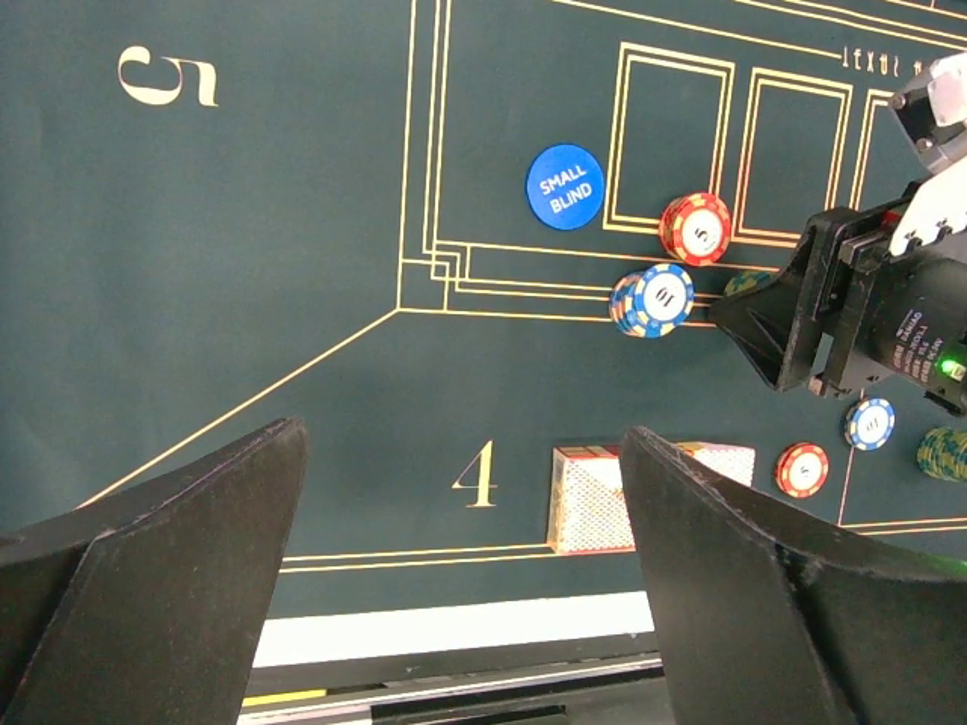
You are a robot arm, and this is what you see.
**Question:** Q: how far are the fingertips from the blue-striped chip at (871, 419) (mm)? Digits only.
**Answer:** 410

